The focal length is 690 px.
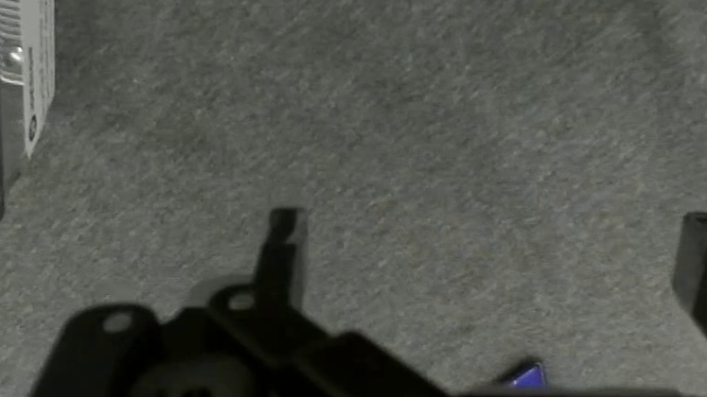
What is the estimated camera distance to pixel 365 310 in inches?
13.47

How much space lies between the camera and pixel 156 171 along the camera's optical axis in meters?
0.298

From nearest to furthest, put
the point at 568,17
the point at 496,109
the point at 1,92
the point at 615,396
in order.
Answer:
the point at 615,396 → the point at 1,92 → the point at 568,17 → the point at 496,109

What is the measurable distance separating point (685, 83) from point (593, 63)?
3.9 centimetres

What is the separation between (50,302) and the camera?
33.7cm

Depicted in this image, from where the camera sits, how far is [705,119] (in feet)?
0.929

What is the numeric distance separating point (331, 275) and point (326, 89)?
9.6 centimetres

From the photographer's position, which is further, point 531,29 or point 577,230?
point 577,230

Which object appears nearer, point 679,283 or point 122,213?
point 679,283

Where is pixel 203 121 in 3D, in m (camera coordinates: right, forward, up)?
(-0.062, 0.285, 0.032)

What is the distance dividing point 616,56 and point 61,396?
0.240 metres

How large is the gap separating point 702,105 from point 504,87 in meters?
0.083

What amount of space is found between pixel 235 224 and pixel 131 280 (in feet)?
0.197

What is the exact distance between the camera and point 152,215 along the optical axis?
1.019 feet

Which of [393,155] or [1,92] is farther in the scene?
[393,155]

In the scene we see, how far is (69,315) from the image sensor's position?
0.342 m

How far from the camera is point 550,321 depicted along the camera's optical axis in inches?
13.62

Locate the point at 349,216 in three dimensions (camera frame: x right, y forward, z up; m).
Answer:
(-0.002, 0.312, -0.008)

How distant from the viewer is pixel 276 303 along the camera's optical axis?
0.117 m

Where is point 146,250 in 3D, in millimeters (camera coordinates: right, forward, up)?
(-95, 321, -23)

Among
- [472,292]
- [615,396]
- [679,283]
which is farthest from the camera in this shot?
[472,292]

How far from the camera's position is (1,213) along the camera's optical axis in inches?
8.55
